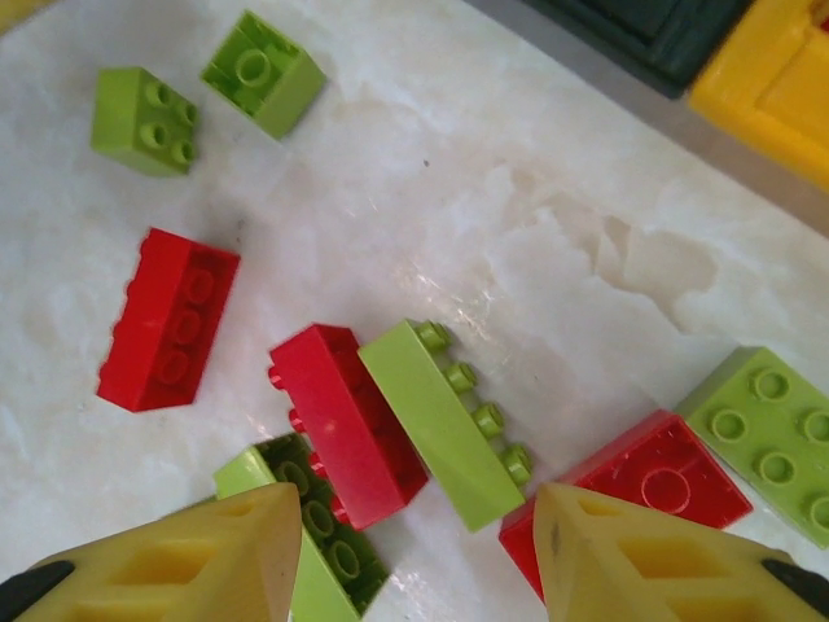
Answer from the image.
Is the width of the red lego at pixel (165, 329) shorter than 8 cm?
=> Yes.
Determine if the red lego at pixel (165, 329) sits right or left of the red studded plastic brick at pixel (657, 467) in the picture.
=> Left.
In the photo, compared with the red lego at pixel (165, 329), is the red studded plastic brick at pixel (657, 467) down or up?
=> Down.
